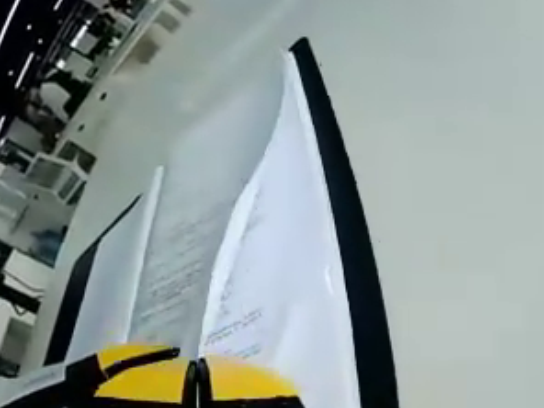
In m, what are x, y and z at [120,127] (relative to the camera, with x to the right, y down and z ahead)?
(-0.365, -0.188, 0.881)

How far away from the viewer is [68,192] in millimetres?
3115

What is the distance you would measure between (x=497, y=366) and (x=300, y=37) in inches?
12.43

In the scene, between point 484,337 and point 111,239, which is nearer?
point 484,337

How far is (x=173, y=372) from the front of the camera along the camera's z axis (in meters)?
0.10

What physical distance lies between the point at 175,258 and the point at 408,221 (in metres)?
0.18

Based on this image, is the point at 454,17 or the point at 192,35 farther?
the point at 192,35

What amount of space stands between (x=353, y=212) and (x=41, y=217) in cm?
399.7

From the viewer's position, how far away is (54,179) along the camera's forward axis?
9.968 ft

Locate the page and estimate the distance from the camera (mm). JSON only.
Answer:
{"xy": [272, 258], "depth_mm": 201}

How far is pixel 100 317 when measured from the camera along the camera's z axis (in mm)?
356

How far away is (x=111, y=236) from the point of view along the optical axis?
1.538ft

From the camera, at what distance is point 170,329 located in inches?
9.42

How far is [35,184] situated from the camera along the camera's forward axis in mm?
3116

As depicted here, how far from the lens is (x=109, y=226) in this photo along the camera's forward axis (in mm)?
508

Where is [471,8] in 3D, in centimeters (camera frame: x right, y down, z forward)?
(12.1, -10.8, 18.2)

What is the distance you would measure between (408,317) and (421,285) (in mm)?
13

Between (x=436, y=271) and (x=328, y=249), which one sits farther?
(x=328, y=249)
